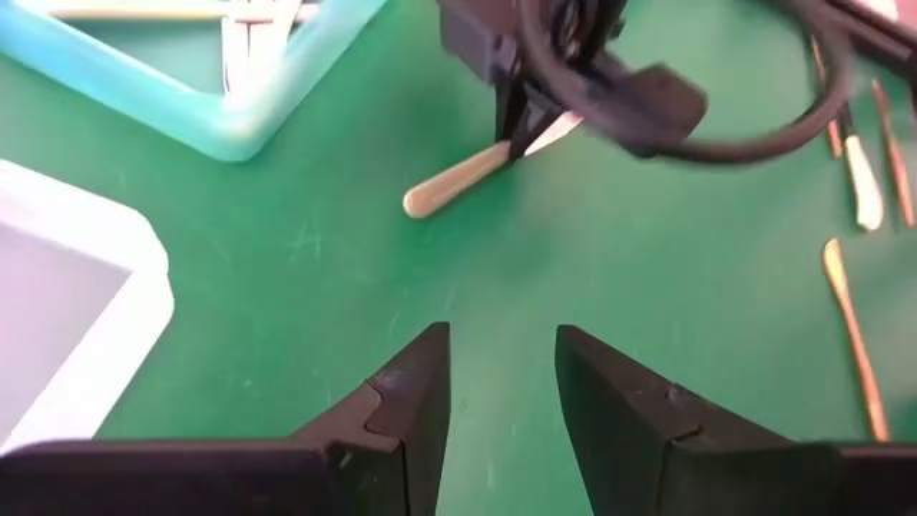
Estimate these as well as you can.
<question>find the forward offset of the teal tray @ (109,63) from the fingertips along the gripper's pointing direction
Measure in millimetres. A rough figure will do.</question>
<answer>About 148 mm, forward only.</answer>
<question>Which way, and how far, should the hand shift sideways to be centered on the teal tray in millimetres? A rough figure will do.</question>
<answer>I'd say 184 mm to the left.</answer>
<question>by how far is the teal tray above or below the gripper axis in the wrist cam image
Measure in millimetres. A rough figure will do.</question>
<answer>Approximately 70 mm up.</answer>
